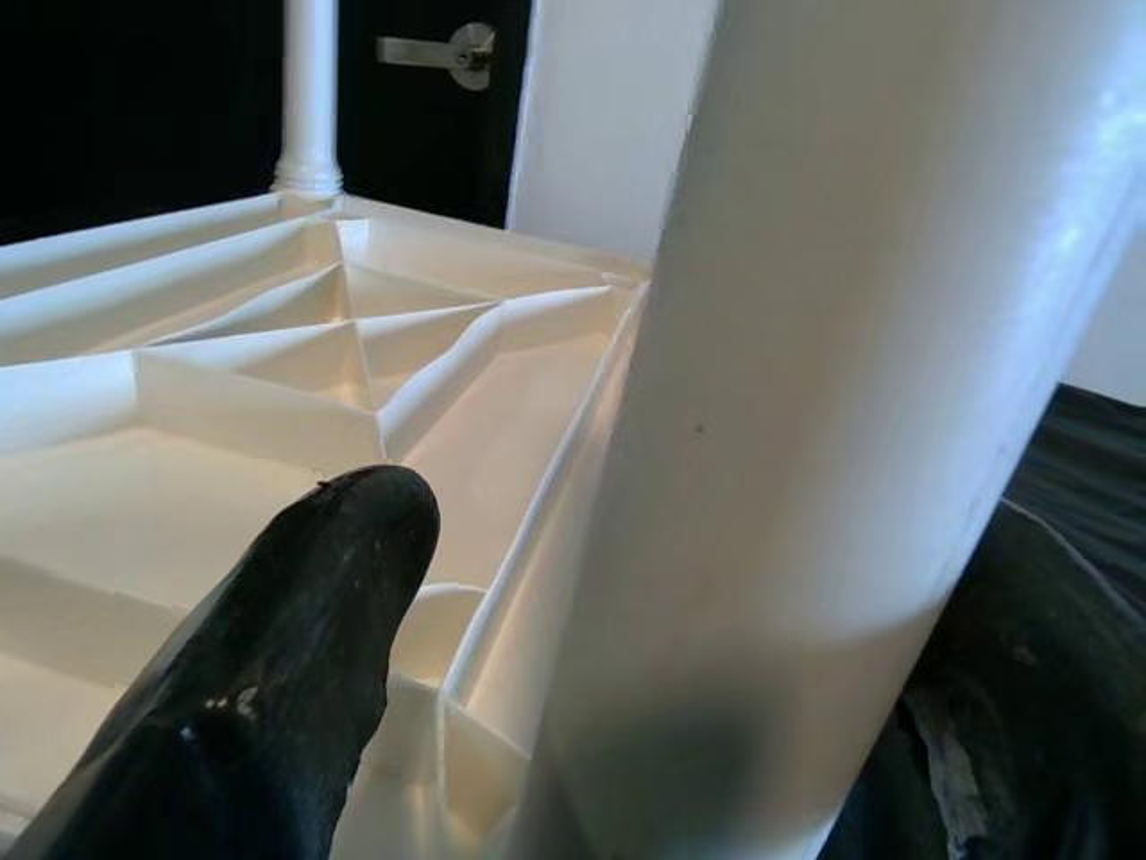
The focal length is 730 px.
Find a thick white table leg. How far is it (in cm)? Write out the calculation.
Position in the image: (735, 538)
Endpoints: (631, 378), (1007, 476)
Span in the image = sqrt((1007 - 631)^2 + (476 - 378)^2) = 389 px
Actual span ≈ 3.5 cm
Distance from the camera = focal length * actual span / span in the image = 730 * 3.5 / 389 = 6.6 cm
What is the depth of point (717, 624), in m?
0.07
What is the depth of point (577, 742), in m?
0.08
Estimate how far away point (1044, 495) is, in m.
0.39
